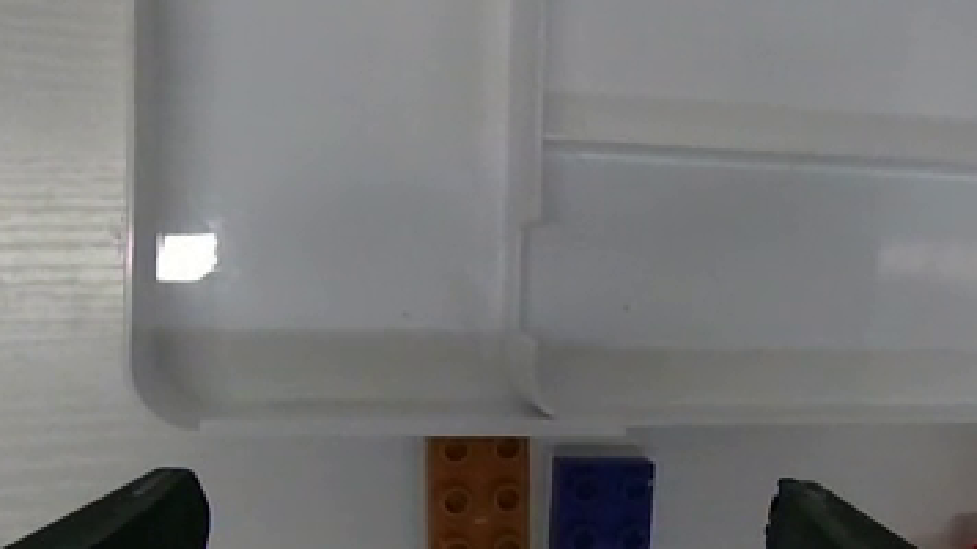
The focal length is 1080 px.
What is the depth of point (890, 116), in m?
0.353
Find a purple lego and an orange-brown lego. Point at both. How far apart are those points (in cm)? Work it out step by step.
Purple lego: pixel (605, 498), depth: about 34.1 cm
Orange-brown lego: pixel (476, 476), depth: about 33.2 cm
Gap across the image: about 4.1 cm
Depth gap = 34.1 - 33.2 = 0.9 cm
Distance = sqrt(gap across the image^2 + depth gap^2) = sqrt(4.1^2 + 0.9^2) = 4.2 cm
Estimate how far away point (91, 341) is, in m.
0.308
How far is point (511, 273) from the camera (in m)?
0.331
